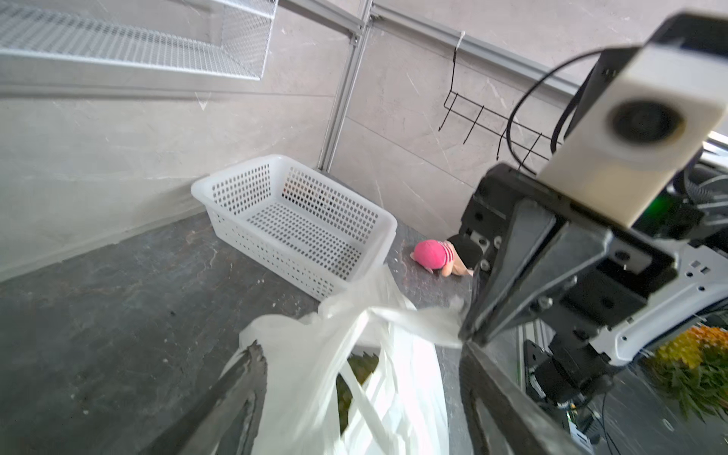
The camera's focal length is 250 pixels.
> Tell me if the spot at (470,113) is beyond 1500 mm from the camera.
no
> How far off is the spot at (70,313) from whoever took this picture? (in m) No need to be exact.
Close to 0.33 m.
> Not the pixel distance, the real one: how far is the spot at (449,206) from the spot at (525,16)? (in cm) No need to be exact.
They're about 47 cm apart.
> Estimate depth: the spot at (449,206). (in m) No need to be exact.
Somewhere near 0.80 m.
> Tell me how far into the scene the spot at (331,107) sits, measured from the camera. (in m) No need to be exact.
Close to 0.86 m.
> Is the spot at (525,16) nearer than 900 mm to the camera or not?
yes
